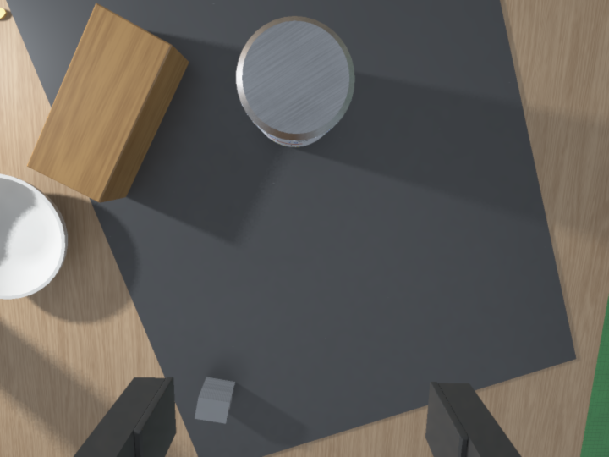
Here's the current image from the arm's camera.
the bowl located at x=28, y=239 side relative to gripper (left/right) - left
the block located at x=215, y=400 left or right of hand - left
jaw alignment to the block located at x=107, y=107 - left: 0.15 m / up: 0.10 m
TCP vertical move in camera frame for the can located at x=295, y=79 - up
